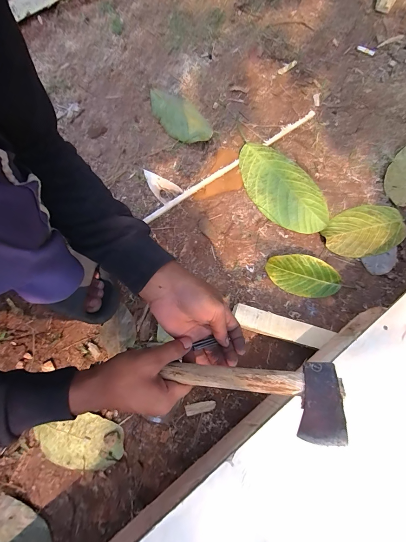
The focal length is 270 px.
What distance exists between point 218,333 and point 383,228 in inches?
17.14

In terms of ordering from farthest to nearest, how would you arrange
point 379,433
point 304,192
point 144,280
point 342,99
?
1. point 342,99
2. point 304,192
3. point 379,433
4. point 144,280

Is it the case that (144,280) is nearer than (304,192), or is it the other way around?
(144,280)

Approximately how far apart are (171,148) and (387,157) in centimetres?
48.5

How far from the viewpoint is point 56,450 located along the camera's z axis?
1.466 ft

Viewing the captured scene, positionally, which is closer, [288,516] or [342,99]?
[288,516]

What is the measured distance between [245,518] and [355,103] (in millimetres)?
828

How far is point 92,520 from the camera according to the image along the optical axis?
0.43 meters

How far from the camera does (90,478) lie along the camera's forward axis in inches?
17.58

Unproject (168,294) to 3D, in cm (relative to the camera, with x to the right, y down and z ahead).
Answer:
(-4.2, 2.9, 32.6)

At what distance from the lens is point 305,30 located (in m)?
0.70

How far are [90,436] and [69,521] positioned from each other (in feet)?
0.42

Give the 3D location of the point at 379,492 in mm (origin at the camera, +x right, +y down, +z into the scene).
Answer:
(227, 286, 346)

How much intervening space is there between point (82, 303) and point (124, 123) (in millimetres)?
420

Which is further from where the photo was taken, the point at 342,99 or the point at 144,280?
the point at 342,99

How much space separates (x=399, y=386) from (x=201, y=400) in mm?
304

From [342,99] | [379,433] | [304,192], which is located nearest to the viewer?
[379,433]

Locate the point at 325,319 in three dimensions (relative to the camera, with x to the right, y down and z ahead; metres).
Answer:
(0.236, 0.094, 0.518)

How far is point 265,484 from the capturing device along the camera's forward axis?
0.34m

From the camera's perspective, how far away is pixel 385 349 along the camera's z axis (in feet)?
1.28

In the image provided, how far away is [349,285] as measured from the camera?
532 mm

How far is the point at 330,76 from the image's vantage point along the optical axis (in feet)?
2.19

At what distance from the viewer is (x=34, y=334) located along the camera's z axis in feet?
1.63
